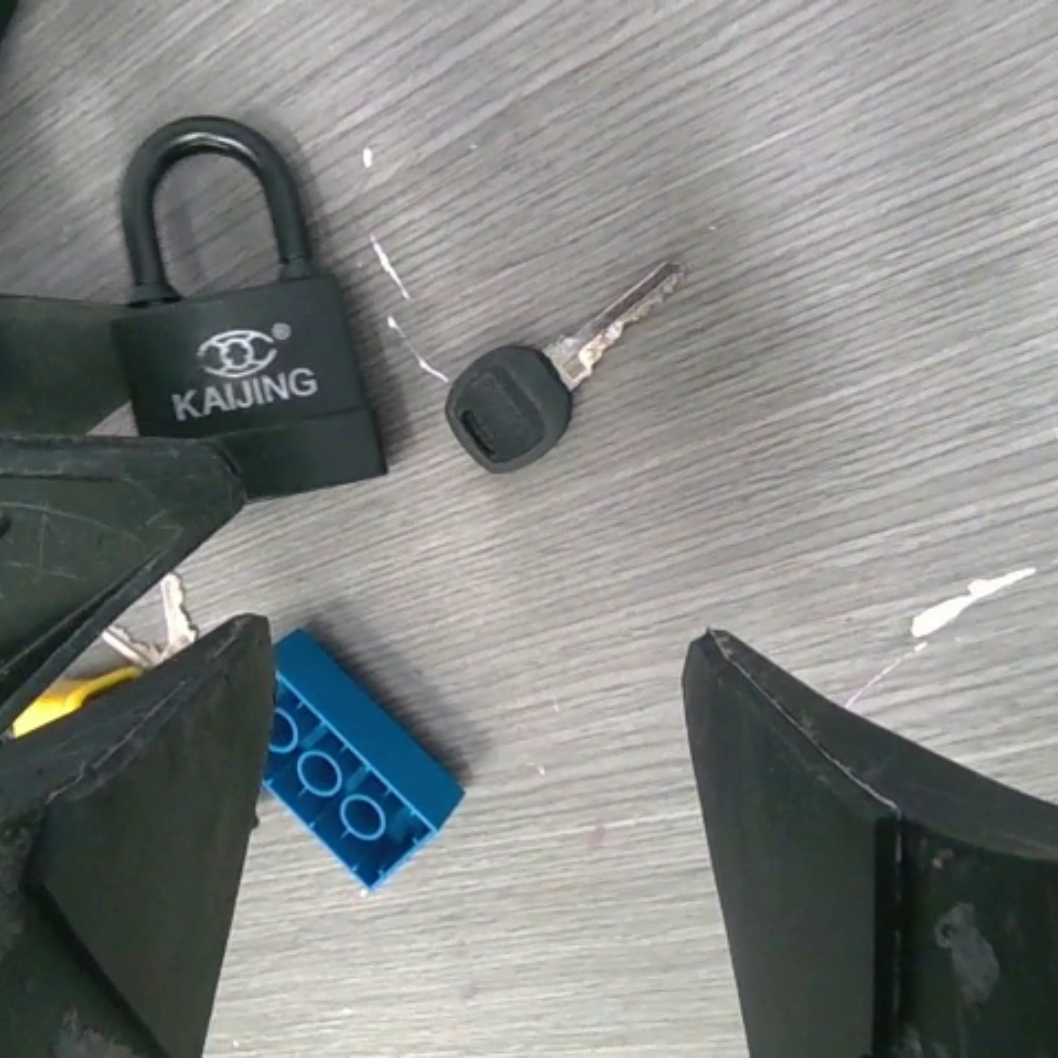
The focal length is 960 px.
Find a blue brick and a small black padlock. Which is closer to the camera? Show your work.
Blue brick: pixel (351, 772), depth ≈ 25.0 cm
Small black padlock: pixel (241, 369), depth ≈ 21.6 cm
Depths: 21.6 < 25.0
Closer: small black padlock
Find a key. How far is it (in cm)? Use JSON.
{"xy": [508, 397], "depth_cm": 21.7}
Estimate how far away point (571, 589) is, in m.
0.232
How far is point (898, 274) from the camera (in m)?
0.188
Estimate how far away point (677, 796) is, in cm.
23.7
